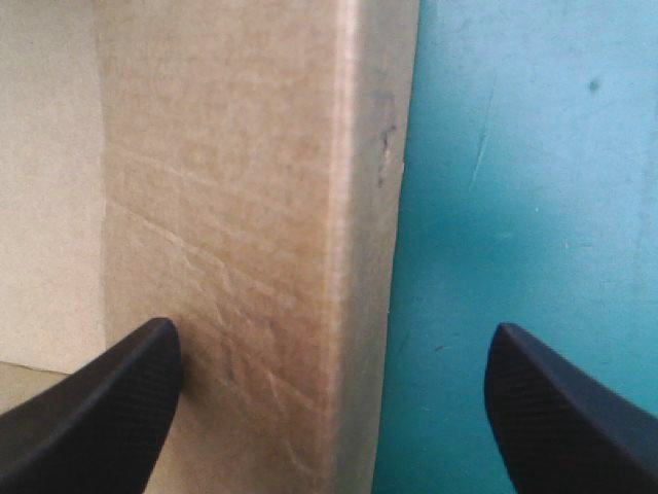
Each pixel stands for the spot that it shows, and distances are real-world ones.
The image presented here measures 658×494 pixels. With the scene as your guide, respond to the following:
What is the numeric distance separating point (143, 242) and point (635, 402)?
17.5 cm

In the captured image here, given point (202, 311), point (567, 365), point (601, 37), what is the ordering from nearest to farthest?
point (567, 365)
point (202, 311)
point (601, 37)

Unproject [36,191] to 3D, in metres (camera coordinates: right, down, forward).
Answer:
(-0.126, -0.013, 0.222)

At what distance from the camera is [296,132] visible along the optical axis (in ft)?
0.293

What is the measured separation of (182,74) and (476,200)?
110 mm

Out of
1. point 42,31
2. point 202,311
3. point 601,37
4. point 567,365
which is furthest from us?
point 42,31

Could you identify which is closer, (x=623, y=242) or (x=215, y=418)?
(x=215, y=418)

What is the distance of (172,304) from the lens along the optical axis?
0.135 meters

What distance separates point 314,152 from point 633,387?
160 mm

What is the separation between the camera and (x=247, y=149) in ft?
0.331

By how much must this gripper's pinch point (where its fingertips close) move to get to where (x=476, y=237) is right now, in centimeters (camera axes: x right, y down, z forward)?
(5.2, -2.7, 6.1)

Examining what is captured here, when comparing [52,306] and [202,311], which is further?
[52,306]

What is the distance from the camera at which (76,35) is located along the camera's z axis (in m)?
0.204

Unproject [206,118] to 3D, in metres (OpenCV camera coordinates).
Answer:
(-0.027, -0.023, 0.111)

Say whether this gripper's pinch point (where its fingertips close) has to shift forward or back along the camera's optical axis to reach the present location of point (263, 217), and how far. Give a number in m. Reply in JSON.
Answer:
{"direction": "back", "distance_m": 0.023}

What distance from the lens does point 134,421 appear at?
97 mm

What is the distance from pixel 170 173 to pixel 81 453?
69 millimetres

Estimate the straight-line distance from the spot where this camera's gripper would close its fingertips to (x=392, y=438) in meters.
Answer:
0.103

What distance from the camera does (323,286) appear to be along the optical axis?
0.291ft

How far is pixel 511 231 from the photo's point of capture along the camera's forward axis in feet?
0.589

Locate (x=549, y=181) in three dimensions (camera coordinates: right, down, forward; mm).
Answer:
(75, -14, 174)

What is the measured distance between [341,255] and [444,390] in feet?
0.432

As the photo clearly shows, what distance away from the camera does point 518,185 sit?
0.176 meters

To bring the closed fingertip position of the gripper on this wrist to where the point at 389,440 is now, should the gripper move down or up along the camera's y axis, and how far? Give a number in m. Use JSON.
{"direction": "down", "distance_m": 0.056}

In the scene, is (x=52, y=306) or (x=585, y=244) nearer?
(x=585, y=244)

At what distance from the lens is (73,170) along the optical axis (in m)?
0.216

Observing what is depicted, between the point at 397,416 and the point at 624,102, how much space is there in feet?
0.458
